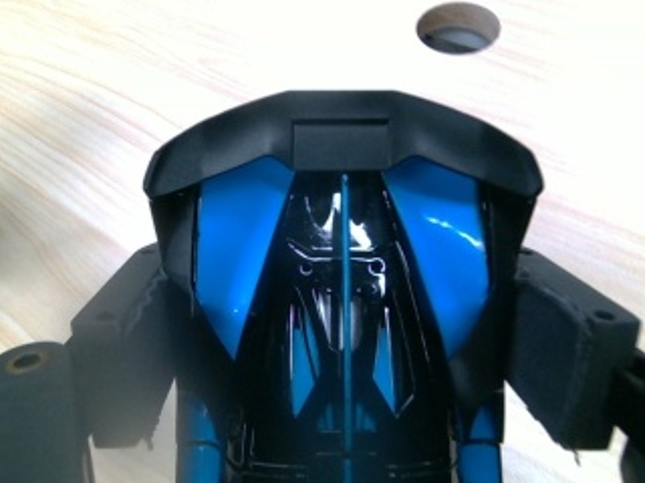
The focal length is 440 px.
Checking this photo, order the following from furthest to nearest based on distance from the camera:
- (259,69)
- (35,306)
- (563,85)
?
(259,69) > (563,85) > (35,306)

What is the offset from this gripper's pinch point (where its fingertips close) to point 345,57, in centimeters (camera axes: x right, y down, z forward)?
(1.3, -12.1, 16.0)

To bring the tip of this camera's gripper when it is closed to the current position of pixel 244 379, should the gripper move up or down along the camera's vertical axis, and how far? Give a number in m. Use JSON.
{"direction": "down", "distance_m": 0.018}

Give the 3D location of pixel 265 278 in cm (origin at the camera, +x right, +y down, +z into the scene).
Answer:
(-1.0, 0.7, 7.7)

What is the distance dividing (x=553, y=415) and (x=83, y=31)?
0.372 m

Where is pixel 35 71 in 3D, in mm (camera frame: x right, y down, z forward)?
(-205, -121, 296)

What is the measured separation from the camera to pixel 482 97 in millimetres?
248

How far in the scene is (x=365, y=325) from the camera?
0.259 ft

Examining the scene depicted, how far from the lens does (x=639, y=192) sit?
0.701ft

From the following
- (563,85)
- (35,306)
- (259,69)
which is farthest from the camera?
(259,69)

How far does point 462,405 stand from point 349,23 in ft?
0.889

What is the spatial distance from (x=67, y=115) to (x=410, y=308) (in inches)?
11.03

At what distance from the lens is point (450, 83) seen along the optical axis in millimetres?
254

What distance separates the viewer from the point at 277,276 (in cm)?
7.9

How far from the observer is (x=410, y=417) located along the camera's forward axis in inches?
3.09

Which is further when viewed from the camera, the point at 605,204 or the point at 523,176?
the point at 605,204

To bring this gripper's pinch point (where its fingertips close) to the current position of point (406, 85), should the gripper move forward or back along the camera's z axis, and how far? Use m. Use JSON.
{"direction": "forward", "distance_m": 0.144}

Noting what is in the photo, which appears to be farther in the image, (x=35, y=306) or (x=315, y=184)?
(x=35, y=306)

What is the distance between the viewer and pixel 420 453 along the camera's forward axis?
78 mm

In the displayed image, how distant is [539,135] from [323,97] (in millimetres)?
194

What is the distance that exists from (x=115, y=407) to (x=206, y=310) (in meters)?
0.021

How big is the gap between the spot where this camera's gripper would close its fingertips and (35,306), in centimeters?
17.6

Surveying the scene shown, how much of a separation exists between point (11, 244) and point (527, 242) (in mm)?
265

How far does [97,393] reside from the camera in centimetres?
6.2

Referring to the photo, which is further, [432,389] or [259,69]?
[259,69]

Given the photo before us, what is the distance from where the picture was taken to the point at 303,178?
0.079m

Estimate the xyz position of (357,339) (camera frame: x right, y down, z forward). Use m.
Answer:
(0.006, 0.017, 0.079)
